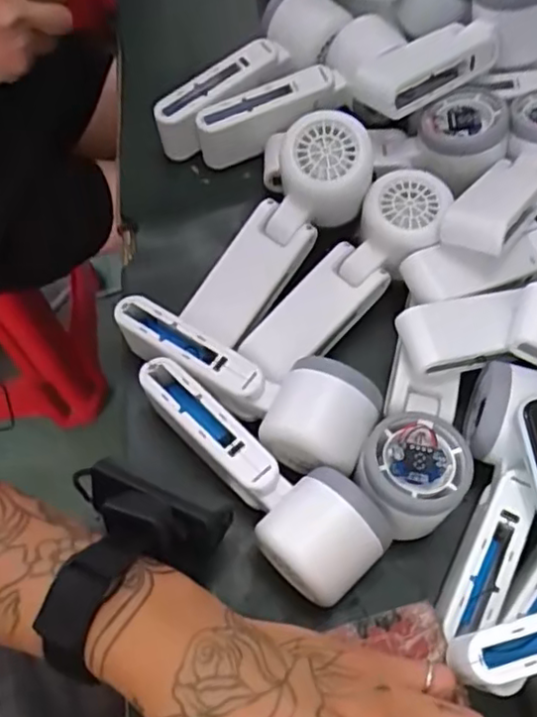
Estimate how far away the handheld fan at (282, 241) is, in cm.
41.1
